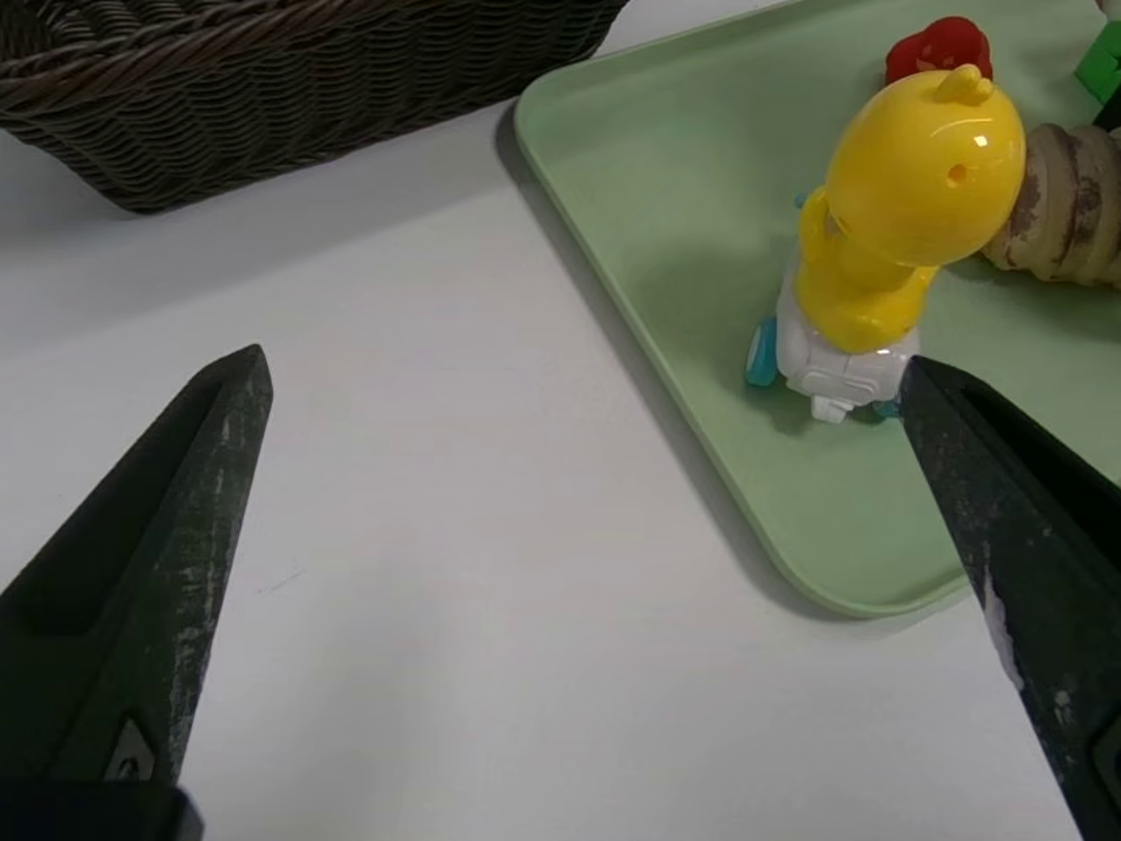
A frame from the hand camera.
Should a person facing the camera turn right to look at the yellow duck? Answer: no
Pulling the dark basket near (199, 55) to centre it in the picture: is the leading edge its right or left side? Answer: right
